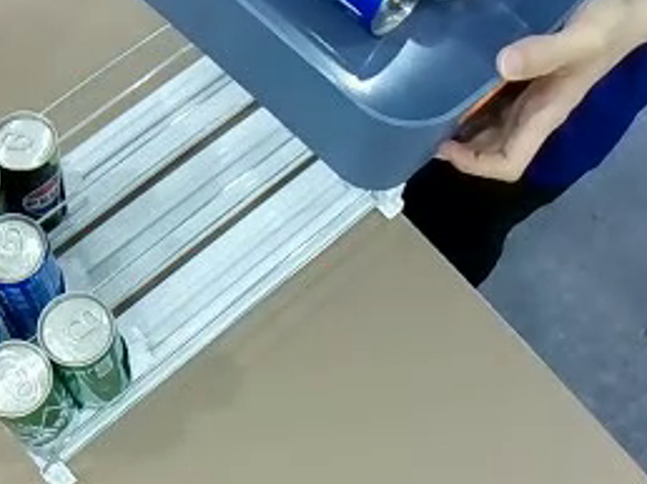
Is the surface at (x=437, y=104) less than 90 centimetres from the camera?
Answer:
yep
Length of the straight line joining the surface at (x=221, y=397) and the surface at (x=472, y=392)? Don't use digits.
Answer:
twenty centimetres
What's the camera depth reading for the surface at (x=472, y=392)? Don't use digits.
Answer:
seventy-four centimetres
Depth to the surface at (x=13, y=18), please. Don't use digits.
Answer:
eighty-four centimetres
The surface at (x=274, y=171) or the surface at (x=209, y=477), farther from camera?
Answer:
the surface at (x=274, y=171)
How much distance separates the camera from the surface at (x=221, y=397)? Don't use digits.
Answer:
seventy-one centimetres
